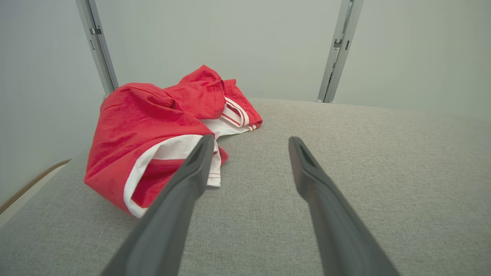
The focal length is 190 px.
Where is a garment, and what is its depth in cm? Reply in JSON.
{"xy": [155, 120], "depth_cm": 24.7}
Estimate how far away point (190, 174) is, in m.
0.076
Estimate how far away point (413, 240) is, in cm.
20.6
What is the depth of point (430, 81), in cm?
78.1
